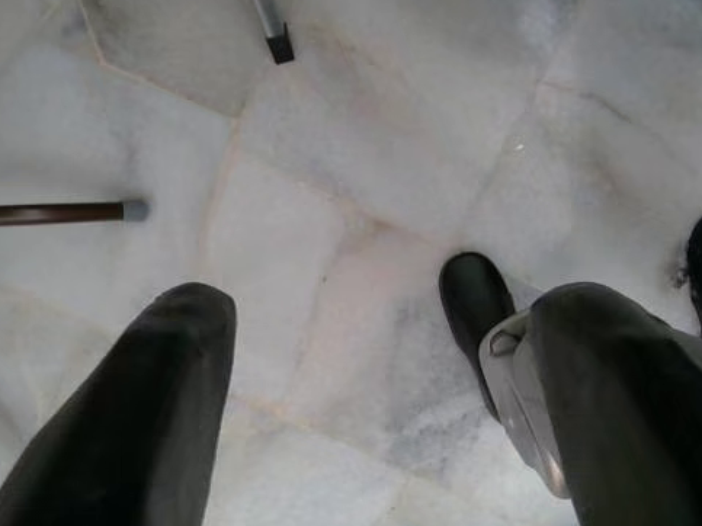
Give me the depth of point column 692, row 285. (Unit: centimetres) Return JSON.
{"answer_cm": 60.4}
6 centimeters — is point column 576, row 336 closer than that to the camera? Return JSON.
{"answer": false}
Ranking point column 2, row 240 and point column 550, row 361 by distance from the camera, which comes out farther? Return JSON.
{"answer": "point column 2, row 240"}
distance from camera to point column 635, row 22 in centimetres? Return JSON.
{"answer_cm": 59.2}
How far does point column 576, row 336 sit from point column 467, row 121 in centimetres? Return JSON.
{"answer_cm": 55.5}
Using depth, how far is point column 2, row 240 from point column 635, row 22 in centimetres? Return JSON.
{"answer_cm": 72.5}
